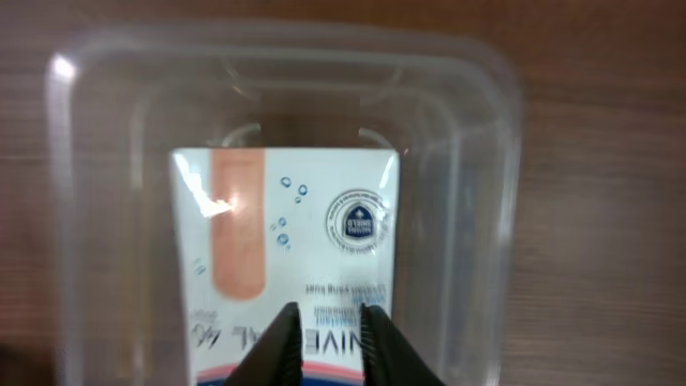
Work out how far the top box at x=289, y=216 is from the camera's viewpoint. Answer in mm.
119mm
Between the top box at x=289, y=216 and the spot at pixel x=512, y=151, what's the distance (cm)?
14.7cm
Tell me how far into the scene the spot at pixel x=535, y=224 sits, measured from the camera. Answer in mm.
206mm
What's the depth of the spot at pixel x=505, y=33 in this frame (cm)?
19.5cm
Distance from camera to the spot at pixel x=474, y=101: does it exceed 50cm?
No
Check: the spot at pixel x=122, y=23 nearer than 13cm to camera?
No
